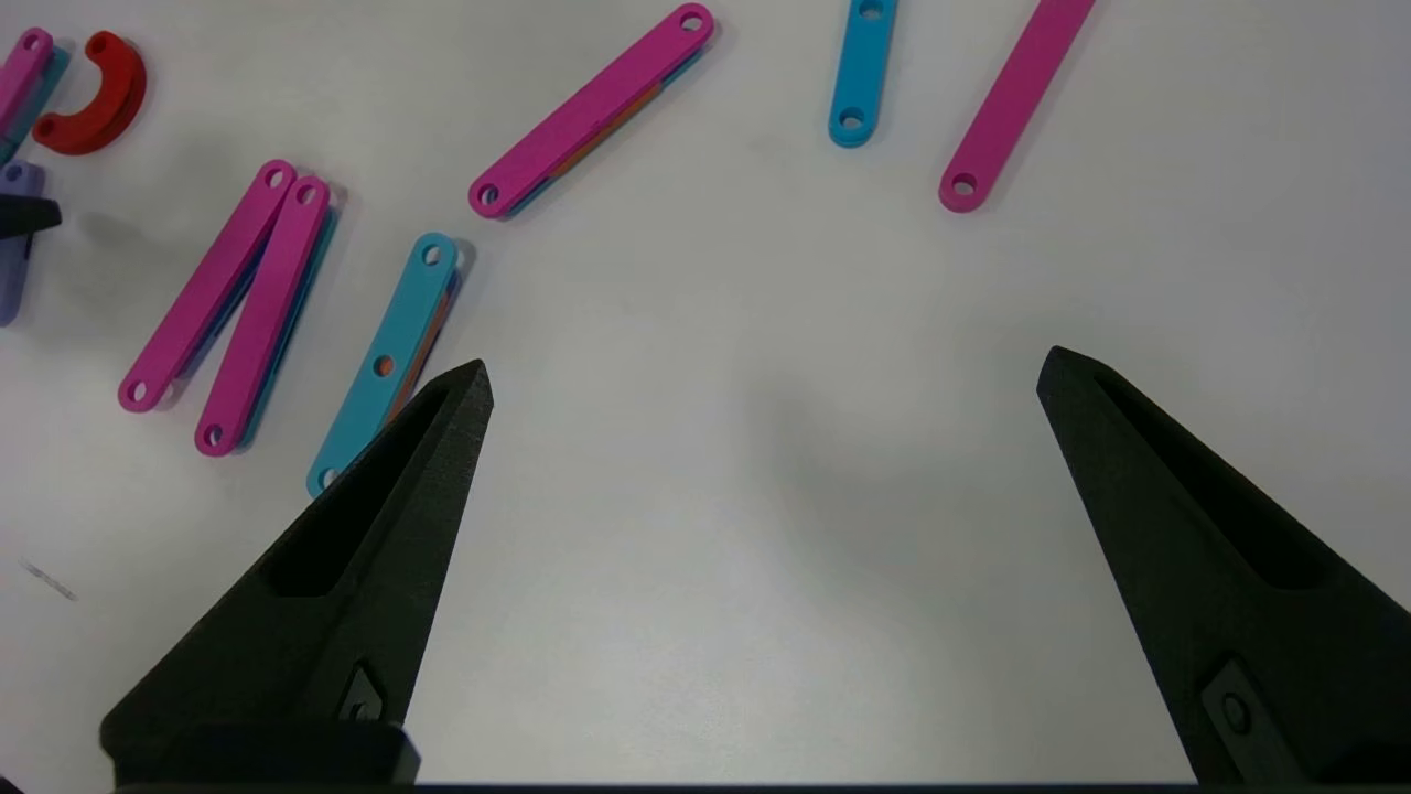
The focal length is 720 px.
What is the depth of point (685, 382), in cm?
27.9
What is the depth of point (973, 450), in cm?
25.4
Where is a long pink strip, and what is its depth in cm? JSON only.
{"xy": [237, 384], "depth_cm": 30.3}
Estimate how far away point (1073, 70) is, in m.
0.277
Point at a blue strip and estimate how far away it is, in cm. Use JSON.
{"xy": [854, 111], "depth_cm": 28.4}
